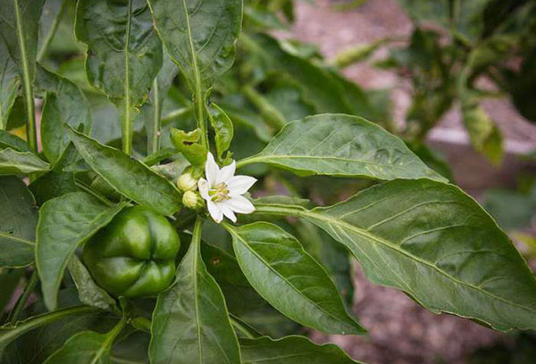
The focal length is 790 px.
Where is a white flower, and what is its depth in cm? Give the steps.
Position in the image: (224, 191)
Edge pixels: (207, 155), (236, 220)
Apparent span = sqrt((236 - 207)^2 + (220 - 155)^2) = 71 px
Real span: about 3.1 cm
Distance from the camera = focal length * real span / apparent span = 790 * 3.1 / 71 = 34.5 cm
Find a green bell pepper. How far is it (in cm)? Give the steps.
Position in the image: (133, 253)
Edge pixels: (92, 276), (175, 231)
Apparent span = sqrt((175 - 92)^2 + (276 - 231)^2) = 94 px
Real span: about 3.8 cm
Distance from the camera = focal length * real span / apparent span = 790 * 3.8 / 94 = 31.9 cm
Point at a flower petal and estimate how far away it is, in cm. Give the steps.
Position in the image: (211, 169)
Edge pixels: (209, 152), (212, 186)
Apparent span = sqrt((212 - 209)^2 + (186 - 152)^2) = 34 px
Real span: about 1.5 cm
Distance from the camera = focal length * real span / apparent span = 790 * 1.5 / 34 = 34.9 cm
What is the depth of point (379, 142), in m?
0.355
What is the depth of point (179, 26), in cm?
34.6
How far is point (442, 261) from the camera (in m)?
0.337
